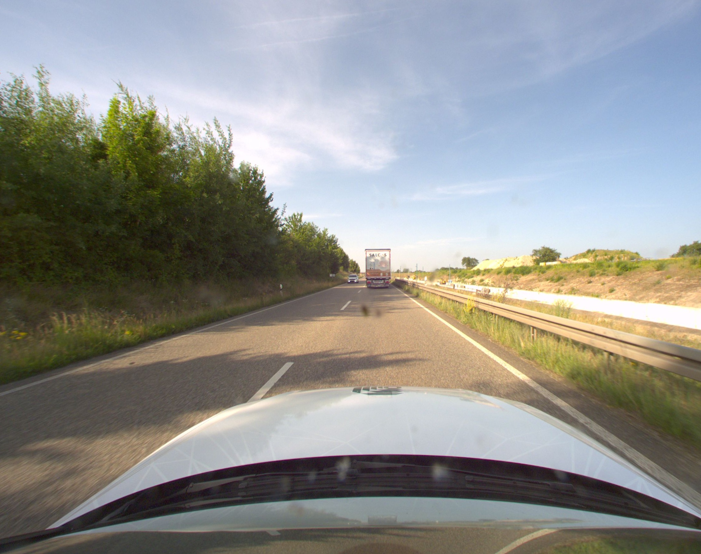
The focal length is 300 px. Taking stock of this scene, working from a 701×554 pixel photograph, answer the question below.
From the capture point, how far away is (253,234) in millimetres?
23176

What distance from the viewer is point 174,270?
15841 millimetres

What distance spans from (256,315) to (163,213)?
7.15 meters

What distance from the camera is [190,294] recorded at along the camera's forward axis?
51.7 ft

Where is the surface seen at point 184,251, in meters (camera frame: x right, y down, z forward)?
(-9.72, -1.48, 18.52)

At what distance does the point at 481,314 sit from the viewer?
8029 mm

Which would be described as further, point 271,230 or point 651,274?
point 651,274

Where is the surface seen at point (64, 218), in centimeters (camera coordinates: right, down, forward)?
(-924, -188, 1047)

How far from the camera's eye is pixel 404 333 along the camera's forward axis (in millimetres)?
7629

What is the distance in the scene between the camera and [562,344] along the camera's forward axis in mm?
5038

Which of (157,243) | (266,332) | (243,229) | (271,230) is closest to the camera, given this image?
(266,332)

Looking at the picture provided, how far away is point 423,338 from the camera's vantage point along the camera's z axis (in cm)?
697

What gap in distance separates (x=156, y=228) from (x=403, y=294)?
15489 millimetres

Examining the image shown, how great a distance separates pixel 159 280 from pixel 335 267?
181 ft

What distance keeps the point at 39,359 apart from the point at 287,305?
1055 centimetres

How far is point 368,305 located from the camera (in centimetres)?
1469

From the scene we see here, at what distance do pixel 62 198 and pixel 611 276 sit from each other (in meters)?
74.4

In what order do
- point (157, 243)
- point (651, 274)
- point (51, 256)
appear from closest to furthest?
1. point (51, 256)
2. point (157, 243)
3. point (651, 274)

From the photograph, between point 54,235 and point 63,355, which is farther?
point 54,235

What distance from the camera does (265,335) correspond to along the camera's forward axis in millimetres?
8097

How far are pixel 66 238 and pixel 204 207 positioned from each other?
705cm

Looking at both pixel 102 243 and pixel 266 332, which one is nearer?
pixel 266 332

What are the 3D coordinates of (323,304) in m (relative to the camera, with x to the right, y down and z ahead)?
(-1.33, 1.43, 15.79)
